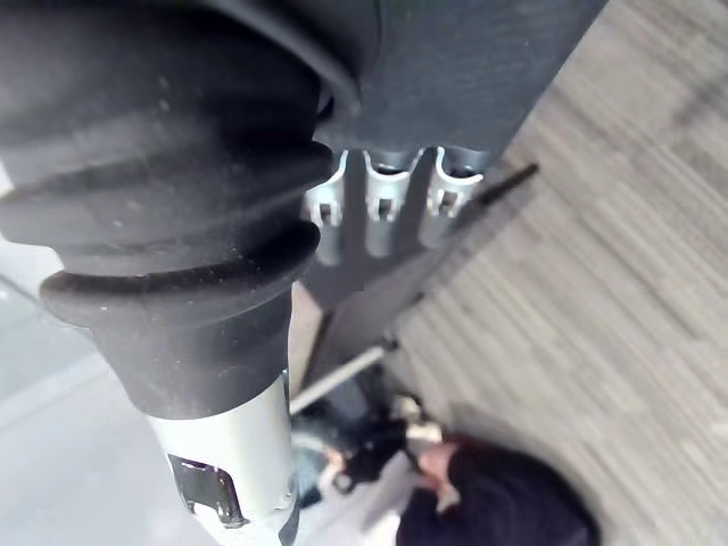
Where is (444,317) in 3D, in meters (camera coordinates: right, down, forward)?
(0.348, 0.128, 1.353)

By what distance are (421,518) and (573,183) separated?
1057 mm

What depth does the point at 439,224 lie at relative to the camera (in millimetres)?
158

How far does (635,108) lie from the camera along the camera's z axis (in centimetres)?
55.2

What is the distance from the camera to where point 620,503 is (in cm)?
106.5

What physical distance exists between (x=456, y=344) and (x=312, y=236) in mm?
1402

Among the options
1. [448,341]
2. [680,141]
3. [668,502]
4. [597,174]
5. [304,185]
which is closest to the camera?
[304,185]

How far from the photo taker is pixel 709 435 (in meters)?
0.739

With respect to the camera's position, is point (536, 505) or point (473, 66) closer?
point (473, 66)

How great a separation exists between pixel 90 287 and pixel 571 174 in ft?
2.707

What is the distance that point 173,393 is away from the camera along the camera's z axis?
6.8 centimetres

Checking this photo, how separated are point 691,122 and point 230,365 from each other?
73.3 centimetres

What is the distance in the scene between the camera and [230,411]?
0.073 meters

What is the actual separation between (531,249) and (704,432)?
54.7 cm

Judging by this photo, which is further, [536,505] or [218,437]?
[536,505]

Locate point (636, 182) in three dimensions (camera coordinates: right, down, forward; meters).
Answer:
(0.498, -0.182, 0.607)

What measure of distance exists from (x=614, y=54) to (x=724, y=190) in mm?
270

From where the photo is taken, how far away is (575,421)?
3.470ft

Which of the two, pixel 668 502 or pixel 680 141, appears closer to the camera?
pixel 680 141

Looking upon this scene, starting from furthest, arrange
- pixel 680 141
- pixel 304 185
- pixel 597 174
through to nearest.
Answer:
pixel 597 174, pixel 680 141, pixel 304 185

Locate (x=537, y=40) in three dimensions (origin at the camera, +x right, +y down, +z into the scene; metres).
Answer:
(0.034, -0.046, 0.064)

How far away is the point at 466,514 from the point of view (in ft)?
3.439

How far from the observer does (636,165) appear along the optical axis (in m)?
0.593
